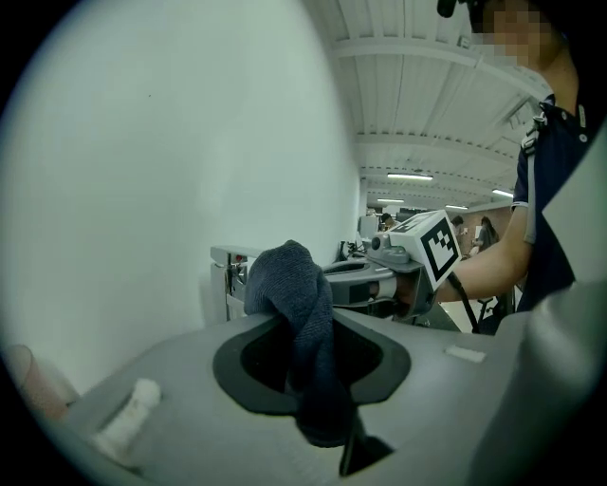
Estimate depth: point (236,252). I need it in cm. Roughly 16.5 cm.
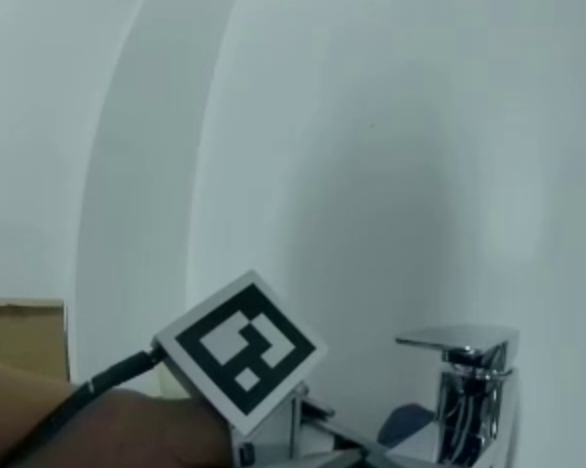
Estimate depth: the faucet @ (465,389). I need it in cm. Roughly 13.3 cm.
